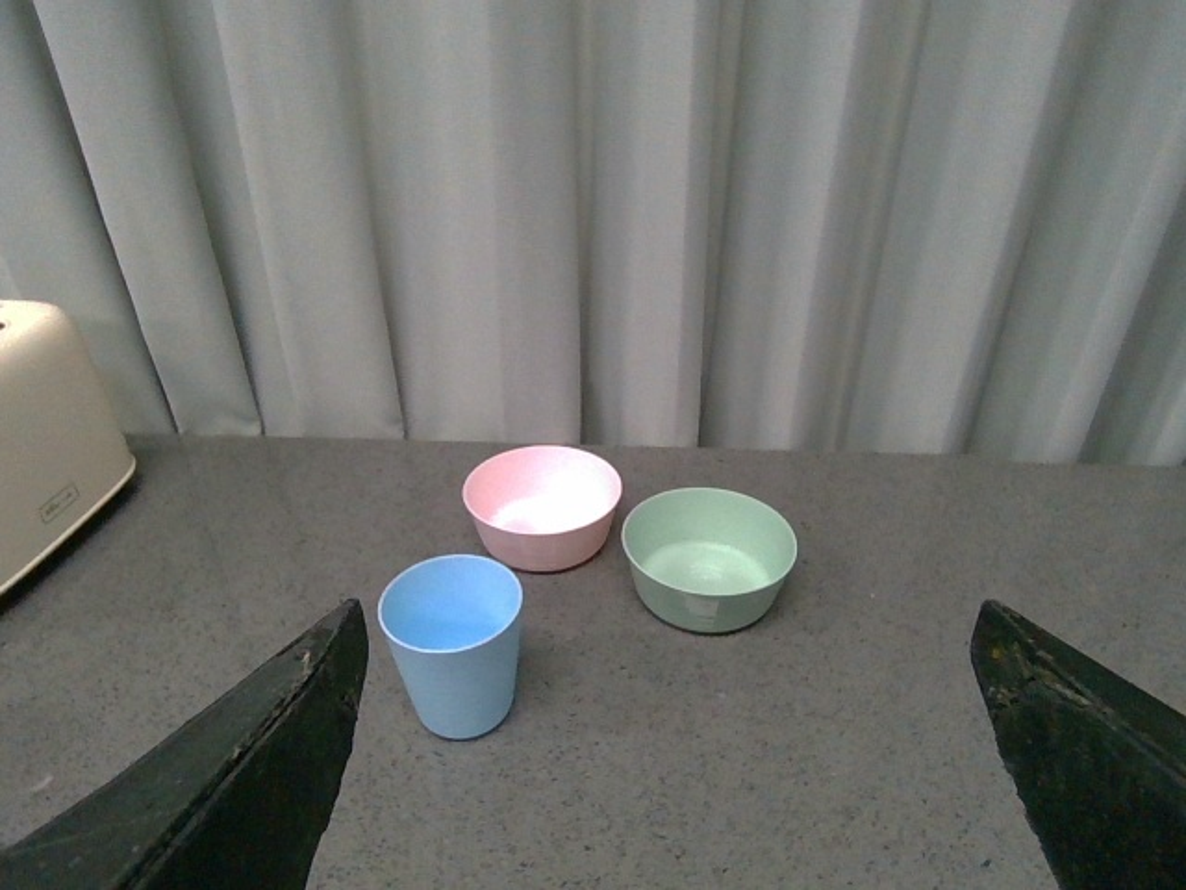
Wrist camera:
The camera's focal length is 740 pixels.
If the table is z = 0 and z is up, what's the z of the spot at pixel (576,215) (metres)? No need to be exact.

0.22 metres.

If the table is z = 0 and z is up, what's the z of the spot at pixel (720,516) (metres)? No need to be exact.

0.03 metres.

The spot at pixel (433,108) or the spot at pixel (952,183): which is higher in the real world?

The spot at pixel (433,108).

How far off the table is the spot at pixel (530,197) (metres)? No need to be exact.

0.23 metres.

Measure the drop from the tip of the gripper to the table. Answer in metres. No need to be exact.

0.28 metres.

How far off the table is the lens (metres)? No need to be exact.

0.35 metres.

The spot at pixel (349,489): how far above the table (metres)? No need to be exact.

0.00 metres.

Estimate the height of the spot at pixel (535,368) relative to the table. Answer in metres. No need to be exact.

0.08 metres.

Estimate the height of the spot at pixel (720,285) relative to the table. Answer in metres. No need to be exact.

0.15 metres.

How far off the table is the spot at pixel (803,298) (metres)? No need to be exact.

0.15 metres.

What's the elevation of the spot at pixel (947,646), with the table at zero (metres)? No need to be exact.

0.00 metres.

